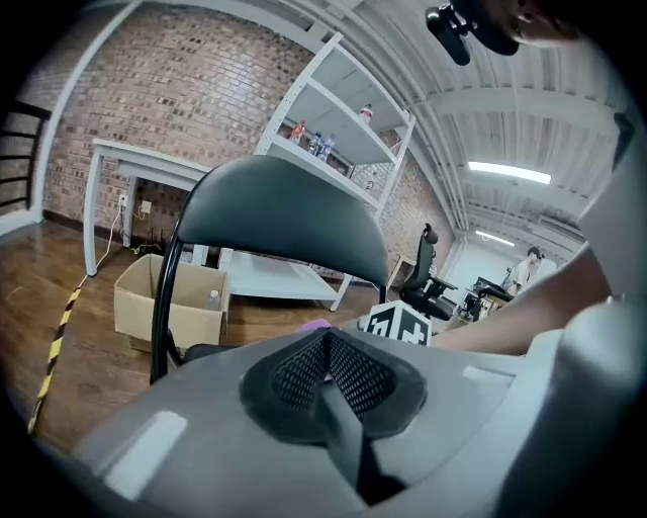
Q1. Which one is more distant from the lens: the backrest at x=282, y=218 or the point at x=455, y=230? Answer in JSON.
A1. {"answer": "point at x=455, y=230"}

Q2. What is the Euclidean distance between the point at x=238, y=323 and the backrest at x=282, y=218 in centimetres? A rough figure will do. Answer in JSON.
A2. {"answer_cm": 83}

Q3. How far off is the point at x=402, y=203 from whoever took this picture in centimetres? A rough figure will do. Answer in JSON.
A3. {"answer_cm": 232}

Q4. Roughly how far is the point at x=433, y=187 from the point at x=293, y=122 in the actual scene in centimetres? A rough figure will do. Answer in JSON.
A4. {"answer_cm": 304}

Q5. What is the depth value of the point at x=238, y=323 in centimetres? A rough figure will do. Answer in JSON.
A5. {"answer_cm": 78}

Q6. Quick sanity check: the point at x=255, y=313 more than 51 cm out from the camera? Answer in JSON.
A6. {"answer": true}

Q7. distance the point at x=455, y=230 and the point at x=232, y=138
In centimetres, please. A rough figure will do. Answer in JSON.
A7. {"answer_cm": 631}

